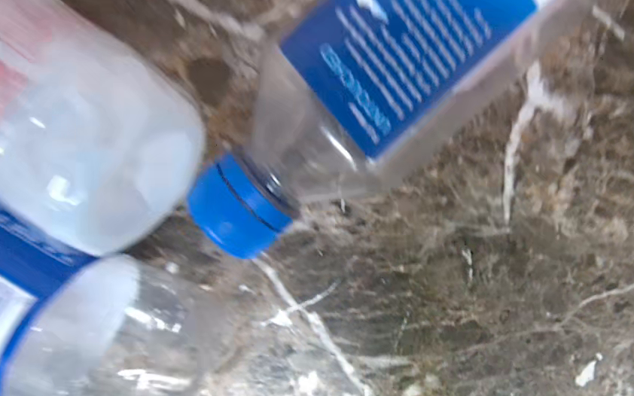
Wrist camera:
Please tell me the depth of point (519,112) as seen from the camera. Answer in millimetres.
About 184 millimetres
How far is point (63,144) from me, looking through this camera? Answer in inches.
About 5.8 inches
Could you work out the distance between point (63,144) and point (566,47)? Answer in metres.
About 0.167 metres
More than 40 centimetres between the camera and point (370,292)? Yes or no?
No
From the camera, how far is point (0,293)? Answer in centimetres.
About 16.1 centimetres
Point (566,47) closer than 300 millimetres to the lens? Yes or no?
Yes
